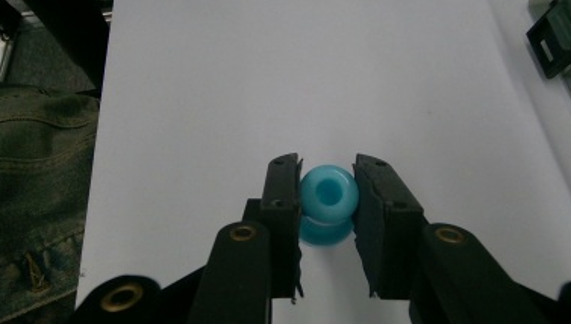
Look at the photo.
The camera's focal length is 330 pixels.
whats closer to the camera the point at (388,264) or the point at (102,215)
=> The closer one is the point at (388,264).
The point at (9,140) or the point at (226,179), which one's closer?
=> The point at (226,179) is in front.
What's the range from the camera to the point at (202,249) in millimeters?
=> Its depth is about 150 millimeters.
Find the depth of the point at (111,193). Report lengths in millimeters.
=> About 166 millimeters from the camera.
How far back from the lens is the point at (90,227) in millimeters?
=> The camera is 160 millimeters from the point at (90,227).
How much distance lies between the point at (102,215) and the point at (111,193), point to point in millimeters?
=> It comes to 12 millimeters.
